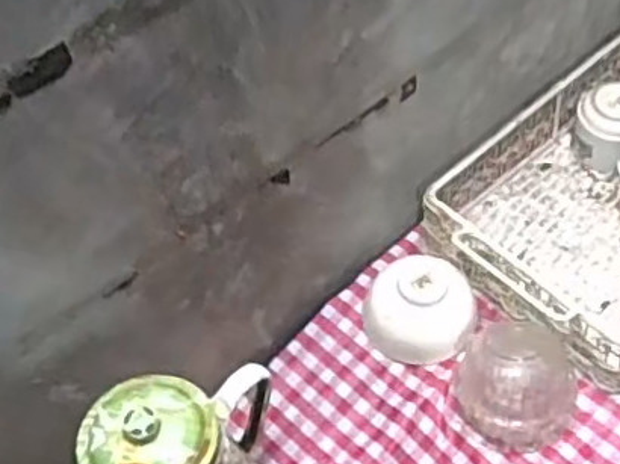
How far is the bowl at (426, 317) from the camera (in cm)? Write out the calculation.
Edge pixels: (361, 310), (477, 310)
True size ~ 11.0 cm
Size in the image = 477 - 361 = 116 px
Focal length ~ 870 px
Depth = focal length * true size / size in the image = 870 * 11.0 / 116 = 82.5 cm
